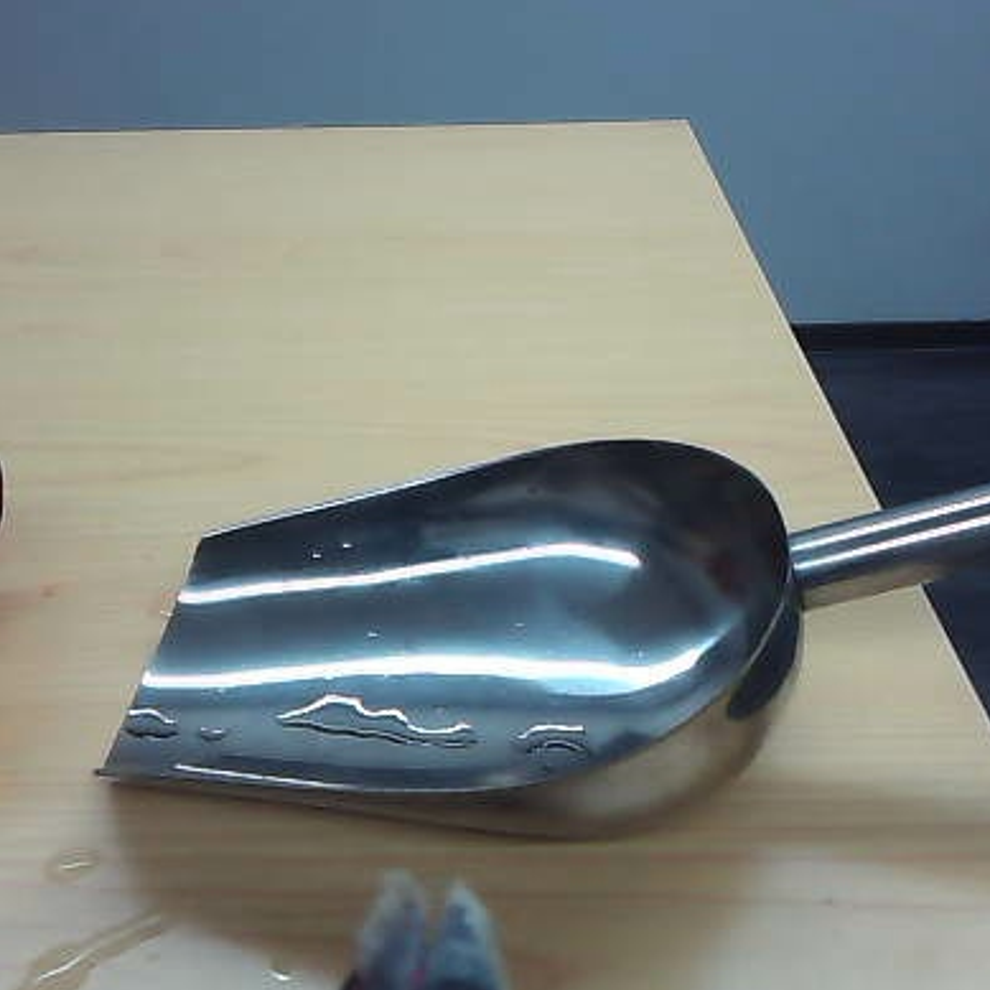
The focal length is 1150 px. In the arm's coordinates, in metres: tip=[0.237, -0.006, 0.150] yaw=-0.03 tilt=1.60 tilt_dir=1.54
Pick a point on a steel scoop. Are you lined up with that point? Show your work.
Steel scoop: pixel (505, 637)
Going straight down, the gripper lands: below the picture
Offset right in the picture ~ -0.005 m
Offset up in the picture ~ 0.174 m
Picture right, in the arm's axes = (cos(yaw), sin(yaw)) = (cos(-0.03), sin(-0.03)) = (1.000, -0.030)
Picture up, in the arm's axes = (-sin(yaw), cos(yaw)) = (0.030, 1.000)
Move = offset right * picture right + offset up * picture up = -0.005 * (1.000, -0.030) + 0.174 * (0.030, 1.000) = (0.000, 0.174) m
New position = tip + move = (0.237, -0.006) + (0.000, 0.174) = (0.237, 0.168) m
Distance to move = sqrt(0.000**2 + 0.174**2) = 0.174 m
Lined up (within 0.02 m)? 0.174 >= 0.02, so no
